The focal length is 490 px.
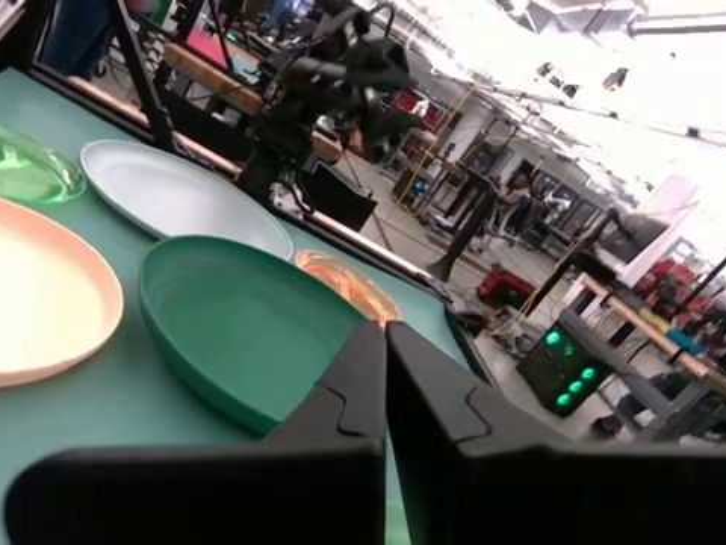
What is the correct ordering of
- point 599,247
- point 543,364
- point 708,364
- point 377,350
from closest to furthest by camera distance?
point 377,350 < point 708,364 < point 543,364 < point 599,247

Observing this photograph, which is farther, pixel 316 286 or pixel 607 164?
pixel 607 164

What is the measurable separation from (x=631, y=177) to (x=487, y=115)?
4.893ft

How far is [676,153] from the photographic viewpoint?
4714mm

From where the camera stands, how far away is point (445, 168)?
201.29 inches

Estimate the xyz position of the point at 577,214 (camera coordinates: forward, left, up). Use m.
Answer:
(5.015, -2.115, 0.581)

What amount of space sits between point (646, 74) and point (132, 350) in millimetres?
5487

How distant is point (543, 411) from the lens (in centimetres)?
357.8

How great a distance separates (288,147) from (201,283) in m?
0.322

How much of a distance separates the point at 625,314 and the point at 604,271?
668 millimetres

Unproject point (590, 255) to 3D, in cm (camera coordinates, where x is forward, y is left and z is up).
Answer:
(434.6, -194.7, 15.1)

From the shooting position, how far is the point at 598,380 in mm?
3588

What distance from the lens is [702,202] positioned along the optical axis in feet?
14.665

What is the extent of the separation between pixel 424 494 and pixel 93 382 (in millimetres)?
275

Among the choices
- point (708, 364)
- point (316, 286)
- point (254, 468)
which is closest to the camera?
point (254, 468)

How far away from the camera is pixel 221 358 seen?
1.250 feet

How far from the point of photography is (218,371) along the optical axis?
14.34 inches

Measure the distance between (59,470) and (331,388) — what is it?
0.043m

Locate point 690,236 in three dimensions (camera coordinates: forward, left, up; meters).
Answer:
(4.339, -2.776, 0.304)

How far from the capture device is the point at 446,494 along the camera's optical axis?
6.6 cm

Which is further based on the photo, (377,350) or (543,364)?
(543,364)

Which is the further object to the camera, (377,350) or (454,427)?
(377,350)

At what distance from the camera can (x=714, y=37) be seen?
4.278m
